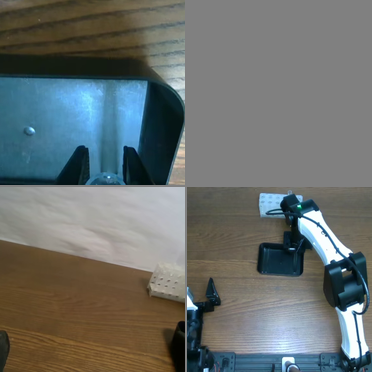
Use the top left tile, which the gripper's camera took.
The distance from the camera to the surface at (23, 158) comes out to 16.8 cm.
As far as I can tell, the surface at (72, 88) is 13.6 cm from the camera.
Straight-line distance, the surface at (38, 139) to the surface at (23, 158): 2.5 cm.
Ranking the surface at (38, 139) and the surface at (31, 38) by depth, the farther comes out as the surface at (38, 139).
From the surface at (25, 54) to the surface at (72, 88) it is 3.4 cm.
